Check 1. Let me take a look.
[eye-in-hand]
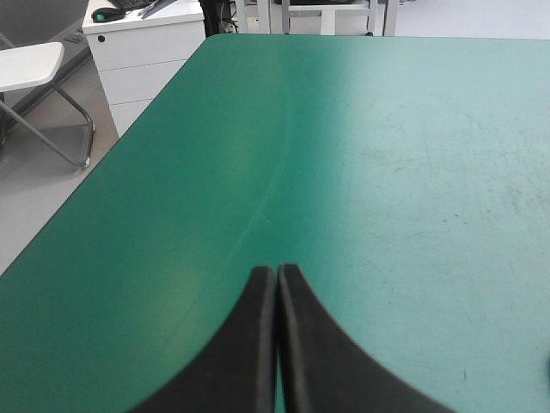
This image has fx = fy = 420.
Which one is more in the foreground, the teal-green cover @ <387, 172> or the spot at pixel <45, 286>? The spot at pixel <45, 286>.
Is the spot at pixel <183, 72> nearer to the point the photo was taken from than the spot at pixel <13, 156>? Yes.
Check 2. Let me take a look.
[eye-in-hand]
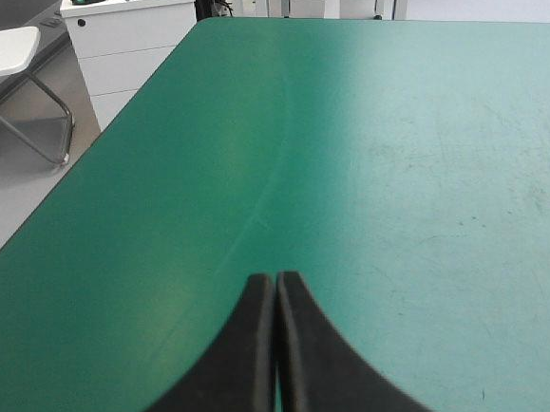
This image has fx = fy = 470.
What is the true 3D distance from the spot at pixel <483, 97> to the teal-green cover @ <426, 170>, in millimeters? 164 mm.
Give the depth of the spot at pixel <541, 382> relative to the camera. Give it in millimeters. 285 mm.
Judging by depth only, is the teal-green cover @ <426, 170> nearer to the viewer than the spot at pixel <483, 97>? Yes.
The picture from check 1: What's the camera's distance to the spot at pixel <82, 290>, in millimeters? 337 mm.
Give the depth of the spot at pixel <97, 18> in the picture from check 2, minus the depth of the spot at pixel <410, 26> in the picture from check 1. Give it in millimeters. -714 mm.
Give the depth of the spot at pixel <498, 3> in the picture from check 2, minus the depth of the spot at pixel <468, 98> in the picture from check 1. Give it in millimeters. 1527 mm.
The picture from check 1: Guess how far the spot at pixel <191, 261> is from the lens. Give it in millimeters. 354 mm.
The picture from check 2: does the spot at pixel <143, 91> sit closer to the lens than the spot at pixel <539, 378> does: No.
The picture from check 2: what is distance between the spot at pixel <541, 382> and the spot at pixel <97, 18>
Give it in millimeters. 1478 mm.
